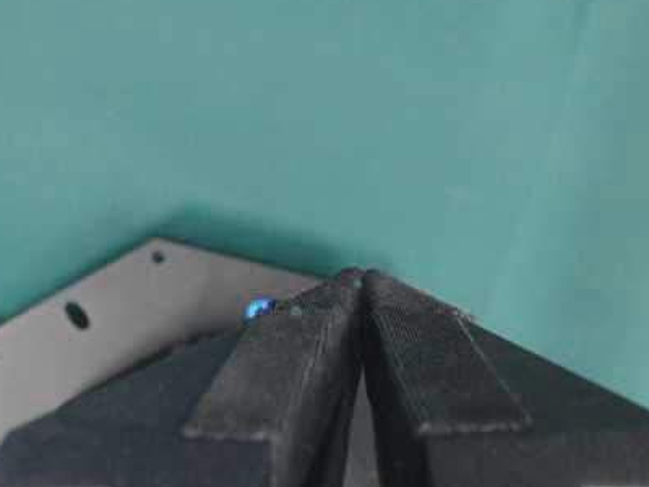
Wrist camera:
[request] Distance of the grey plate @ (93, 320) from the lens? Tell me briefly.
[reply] The camera sees the grey plate @ (93, 320) at a depth of 0.456m.
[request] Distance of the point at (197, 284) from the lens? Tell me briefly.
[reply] The camera sees the point at (197, 284) at a depth of 0.454m.
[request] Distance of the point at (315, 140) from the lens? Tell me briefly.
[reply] The camera sees the point at (315, 140) at a depth of 0.455m.
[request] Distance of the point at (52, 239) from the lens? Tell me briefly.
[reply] The camera sees the point at (52, 239) at a depth of 0.461m.
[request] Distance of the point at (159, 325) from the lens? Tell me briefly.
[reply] The camera sees the point at (159, 325) at a depth of 0.457m.
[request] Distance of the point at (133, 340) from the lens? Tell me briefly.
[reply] The camera sees the point at (133, 340) at a depth of 0.458m.
